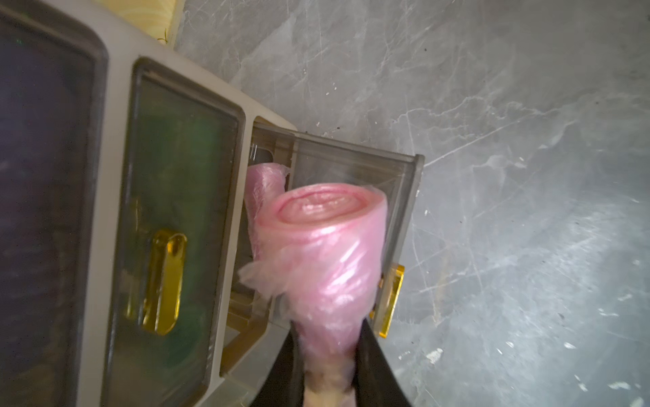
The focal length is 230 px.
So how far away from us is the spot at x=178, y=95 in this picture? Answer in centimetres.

Looking through the camera, the spot at x=178, y=95 is about 10.8cm away.

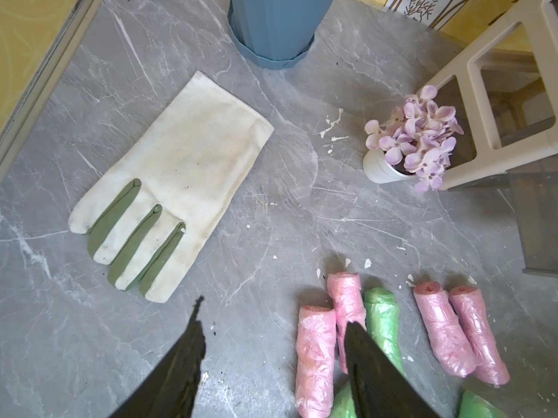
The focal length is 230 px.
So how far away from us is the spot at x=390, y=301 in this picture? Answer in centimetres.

Looking through the camera, the spot at x=390, y=301 is about 28.4cm away.

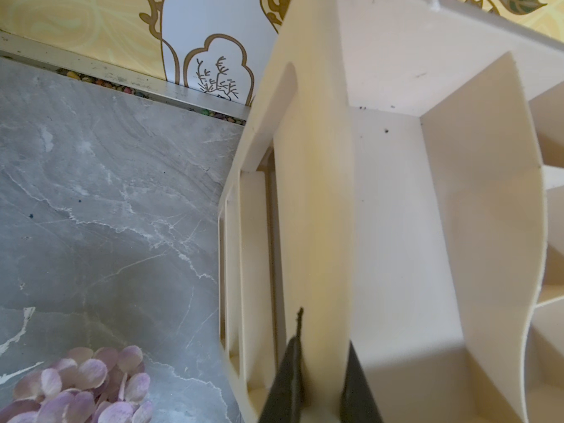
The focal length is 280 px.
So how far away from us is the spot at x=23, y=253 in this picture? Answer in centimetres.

Looking through the camera, the spot at x=23, y=253 is about 28.2cm away.

